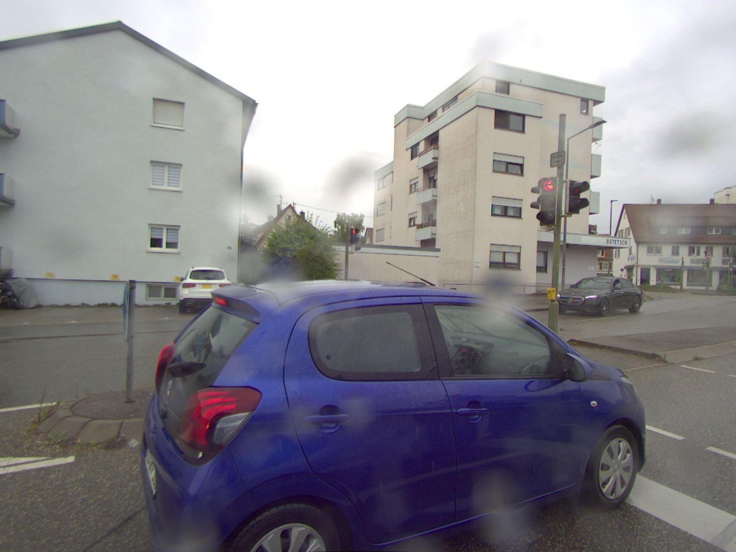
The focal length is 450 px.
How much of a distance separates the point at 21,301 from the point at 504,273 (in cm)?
2592

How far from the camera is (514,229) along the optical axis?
3056 centimetres

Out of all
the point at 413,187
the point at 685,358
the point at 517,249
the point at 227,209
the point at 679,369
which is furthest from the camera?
the point at 413,187

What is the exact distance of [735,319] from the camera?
13.0 m

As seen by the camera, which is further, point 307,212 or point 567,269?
point 567,269

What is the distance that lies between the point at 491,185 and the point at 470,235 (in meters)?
3.55

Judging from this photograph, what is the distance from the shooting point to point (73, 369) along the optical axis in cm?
1833

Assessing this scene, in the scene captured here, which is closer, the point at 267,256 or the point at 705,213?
the point at 267,256

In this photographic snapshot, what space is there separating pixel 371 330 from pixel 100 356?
19464 mm

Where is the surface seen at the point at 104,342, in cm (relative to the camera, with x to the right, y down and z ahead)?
(-1103, 268, 1879)

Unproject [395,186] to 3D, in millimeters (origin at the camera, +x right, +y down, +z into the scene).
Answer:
(2501, -7825, 41089)

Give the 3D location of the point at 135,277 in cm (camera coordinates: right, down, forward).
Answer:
(-996, 4, 1924)

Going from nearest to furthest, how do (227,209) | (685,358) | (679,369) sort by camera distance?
(679,369) < (685,358) < (227,209)

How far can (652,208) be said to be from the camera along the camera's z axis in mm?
71720

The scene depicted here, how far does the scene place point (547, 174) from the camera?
792cm

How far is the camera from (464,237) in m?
30.1

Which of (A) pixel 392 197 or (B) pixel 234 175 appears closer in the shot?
(B) pixel 234 175

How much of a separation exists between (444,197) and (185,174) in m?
18.8

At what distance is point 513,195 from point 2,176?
1071 inches

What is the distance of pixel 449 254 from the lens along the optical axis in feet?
104

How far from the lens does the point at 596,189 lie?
3531 cm

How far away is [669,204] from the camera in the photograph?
236ft

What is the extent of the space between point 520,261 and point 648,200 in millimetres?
55233
